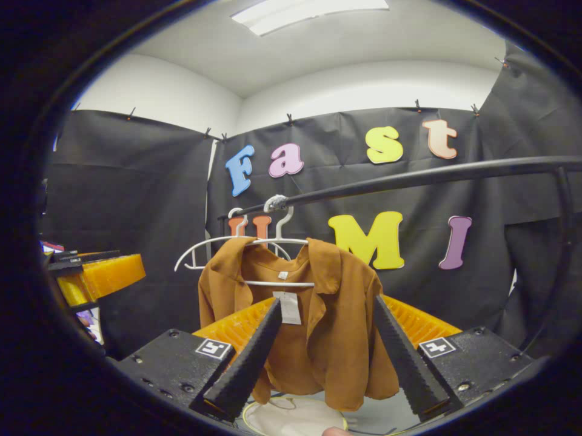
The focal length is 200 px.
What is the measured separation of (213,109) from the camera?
159.6 centimetres

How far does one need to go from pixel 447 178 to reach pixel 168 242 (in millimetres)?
1163

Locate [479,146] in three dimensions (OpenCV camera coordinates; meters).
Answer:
(1.094, -0.522, 0.665)

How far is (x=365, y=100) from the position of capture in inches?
45.28

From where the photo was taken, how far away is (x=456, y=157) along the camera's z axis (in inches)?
28.55

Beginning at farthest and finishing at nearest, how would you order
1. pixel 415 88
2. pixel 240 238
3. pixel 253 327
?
pixel 415 88 → pixel 240 238 → pixel 253 327

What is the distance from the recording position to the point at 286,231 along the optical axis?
3.286 feet

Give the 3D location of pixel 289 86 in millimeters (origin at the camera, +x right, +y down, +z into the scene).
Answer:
(-92, -1474, 1512)

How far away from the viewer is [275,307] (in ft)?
0.447

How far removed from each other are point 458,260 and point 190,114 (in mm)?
2429

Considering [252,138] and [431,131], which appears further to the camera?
[252,138]

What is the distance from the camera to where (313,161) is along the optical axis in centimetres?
98.7

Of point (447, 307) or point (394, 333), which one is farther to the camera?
point (447, 307)

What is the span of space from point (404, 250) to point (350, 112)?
0.935 metres

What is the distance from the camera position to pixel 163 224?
0.916m

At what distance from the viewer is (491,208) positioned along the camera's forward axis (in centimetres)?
62.6

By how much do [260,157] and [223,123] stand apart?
3.437 feet

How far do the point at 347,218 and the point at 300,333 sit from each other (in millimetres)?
673

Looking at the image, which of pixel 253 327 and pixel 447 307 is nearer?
pixel 253 327

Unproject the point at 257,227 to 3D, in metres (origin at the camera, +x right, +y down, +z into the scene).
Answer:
(-0.184, 0.061, 1.061)

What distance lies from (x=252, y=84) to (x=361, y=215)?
1957 mm

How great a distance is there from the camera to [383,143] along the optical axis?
875mm

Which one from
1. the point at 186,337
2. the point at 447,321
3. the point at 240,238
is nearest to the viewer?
the point at 186,337
